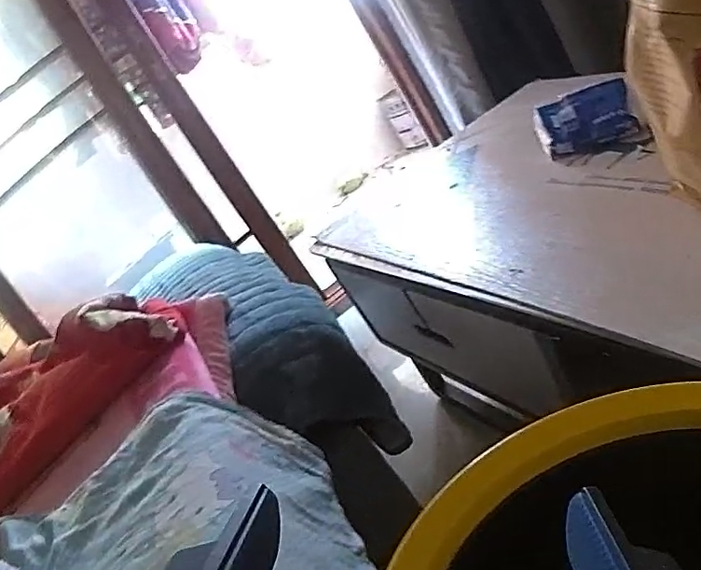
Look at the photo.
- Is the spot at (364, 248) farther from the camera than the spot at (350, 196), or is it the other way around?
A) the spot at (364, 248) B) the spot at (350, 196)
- B)
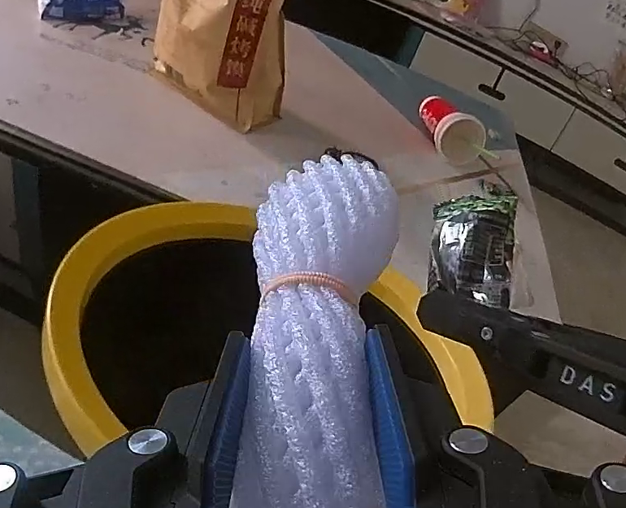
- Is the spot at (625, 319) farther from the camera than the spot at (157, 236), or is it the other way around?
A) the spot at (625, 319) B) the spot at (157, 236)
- A)
